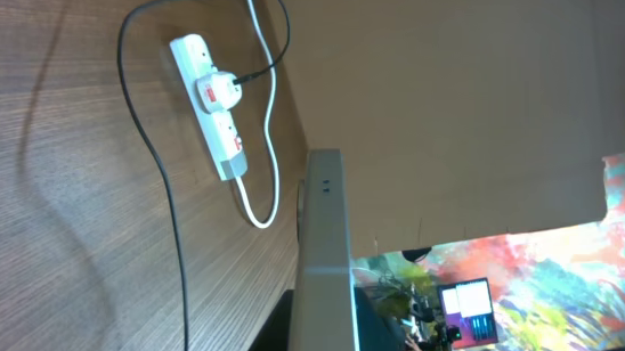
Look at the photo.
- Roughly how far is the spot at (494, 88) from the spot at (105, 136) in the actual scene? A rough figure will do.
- That's roughly 75 cm.
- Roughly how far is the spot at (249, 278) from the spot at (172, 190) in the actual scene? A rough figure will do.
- That's roughly 20 cm.
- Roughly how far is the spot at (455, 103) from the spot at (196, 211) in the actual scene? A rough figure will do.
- That's roughly 61 cm.
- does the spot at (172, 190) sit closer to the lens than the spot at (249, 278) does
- yes
